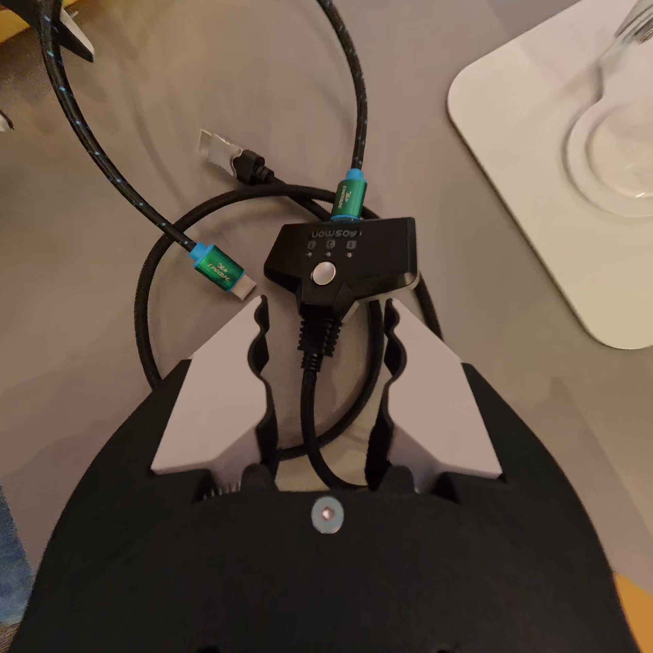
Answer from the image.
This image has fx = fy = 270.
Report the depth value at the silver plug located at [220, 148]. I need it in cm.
Approximately 19.1 cm.

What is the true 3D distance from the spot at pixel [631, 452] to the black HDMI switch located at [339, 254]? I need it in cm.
Approximately 22.8 cm.

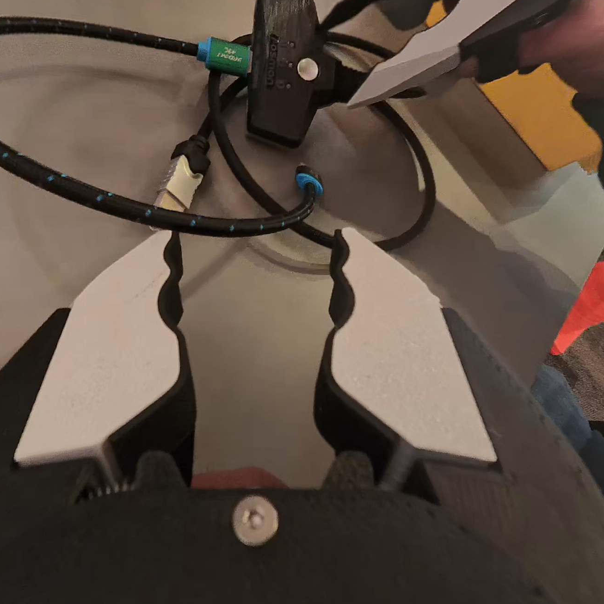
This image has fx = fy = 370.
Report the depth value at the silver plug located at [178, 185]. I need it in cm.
Approximately 19.0 cm.

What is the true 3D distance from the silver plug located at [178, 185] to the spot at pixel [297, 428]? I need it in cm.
Approximately 14.5 cm.

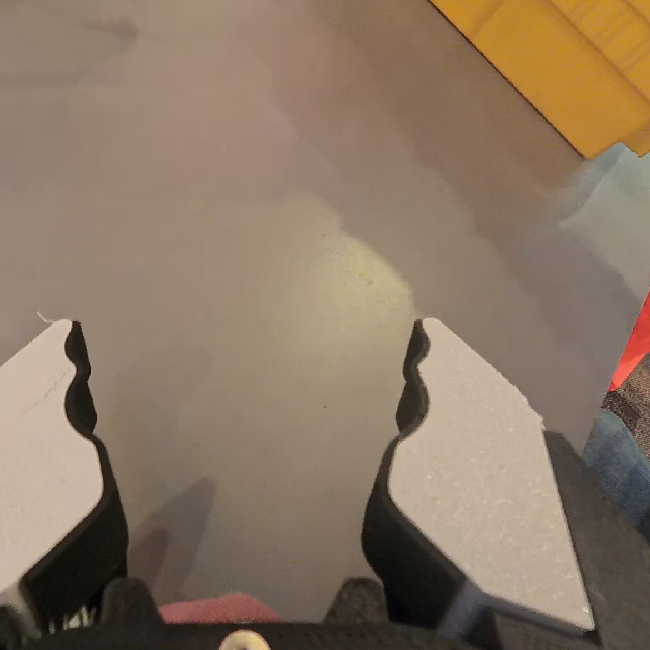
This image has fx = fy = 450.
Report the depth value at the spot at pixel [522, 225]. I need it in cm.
Approximately 33.0 cm.

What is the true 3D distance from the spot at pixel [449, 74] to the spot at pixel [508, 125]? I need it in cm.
Approximately 5.8 cm.

